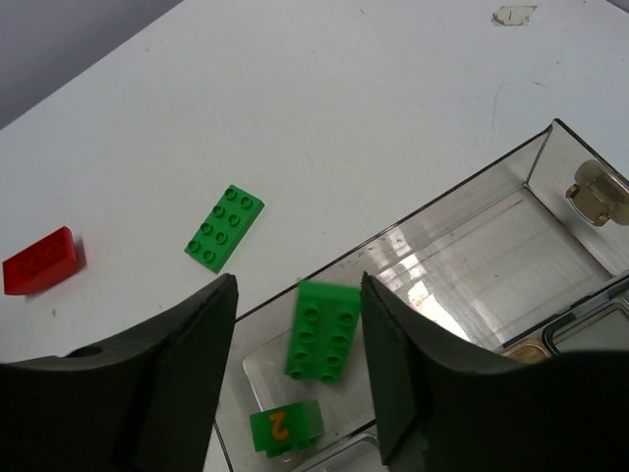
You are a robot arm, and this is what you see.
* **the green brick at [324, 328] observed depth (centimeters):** 20.7
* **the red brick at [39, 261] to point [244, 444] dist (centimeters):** 22.3
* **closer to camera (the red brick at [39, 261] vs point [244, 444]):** point [244, 444]
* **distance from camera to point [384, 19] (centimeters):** 33.2
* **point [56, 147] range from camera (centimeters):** 39.0
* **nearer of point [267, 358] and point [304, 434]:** point [304, 434]
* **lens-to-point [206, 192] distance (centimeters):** 31.7
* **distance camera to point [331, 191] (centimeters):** 28.6
